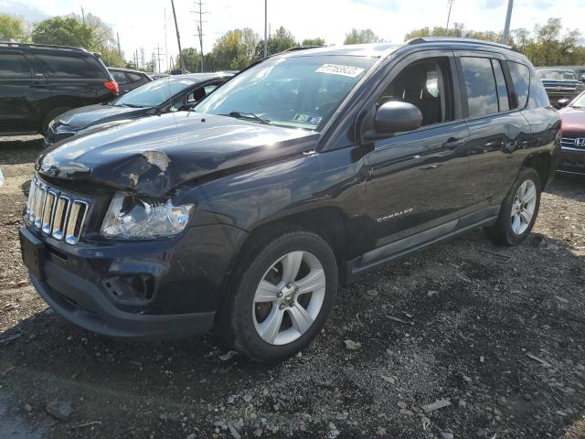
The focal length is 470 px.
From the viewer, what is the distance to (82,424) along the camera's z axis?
222 cm

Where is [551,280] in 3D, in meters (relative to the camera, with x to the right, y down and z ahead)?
(2.26, 0.53, 4.06)

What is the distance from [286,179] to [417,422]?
55.2 inches

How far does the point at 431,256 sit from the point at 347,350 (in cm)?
191

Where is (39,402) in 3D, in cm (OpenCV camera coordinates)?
(-128, 93, 235)

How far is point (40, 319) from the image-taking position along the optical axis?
121 inches

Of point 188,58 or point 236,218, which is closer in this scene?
point 236,218

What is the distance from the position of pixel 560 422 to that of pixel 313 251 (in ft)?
5.07

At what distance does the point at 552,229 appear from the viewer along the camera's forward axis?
5434 mm

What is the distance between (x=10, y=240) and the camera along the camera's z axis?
14.2 ft

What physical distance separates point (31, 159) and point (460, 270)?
24.6 ft

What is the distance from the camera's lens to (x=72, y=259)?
2.22m

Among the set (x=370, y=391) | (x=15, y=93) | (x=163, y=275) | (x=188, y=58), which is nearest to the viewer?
(x=163, y=275)

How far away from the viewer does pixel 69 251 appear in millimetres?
2225

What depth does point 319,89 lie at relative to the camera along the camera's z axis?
3141 millimetres

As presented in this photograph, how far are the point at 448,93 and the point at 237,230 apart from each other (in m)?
2.24

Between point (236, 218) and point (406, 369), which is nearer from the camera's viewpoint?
point (236, 218)

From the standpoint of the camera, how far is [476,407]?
8.05 ft

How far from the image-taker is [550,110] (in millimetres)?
4879

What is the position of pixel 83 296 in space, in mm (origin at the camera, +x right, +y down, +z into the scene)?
(-999, 369, 2225)

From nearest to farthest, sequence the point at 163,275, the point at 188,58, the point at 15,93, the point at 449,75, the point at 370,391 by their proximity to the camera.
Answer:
the point at 163,275 → the point at 370,391 → the point at 449,75 → the point at 15,93 → the point at 188,58

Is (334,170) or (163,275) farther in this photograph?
(334,170)

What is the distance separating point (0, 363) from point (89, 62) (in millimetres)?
8395
